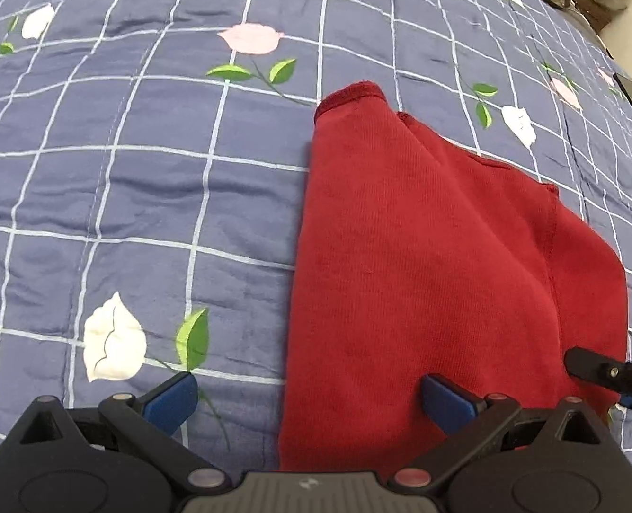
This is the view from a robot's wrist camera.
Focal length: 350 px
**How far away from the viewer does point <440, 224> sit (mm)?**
154

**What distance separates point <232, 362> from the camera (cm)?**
18.0

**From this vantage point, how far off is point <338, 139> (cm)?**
16.9

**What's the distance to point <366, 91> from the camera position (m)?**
0.169

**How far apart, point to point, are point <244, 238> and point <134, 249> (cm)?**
6.7

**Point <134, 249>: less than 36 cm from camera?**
Yes.

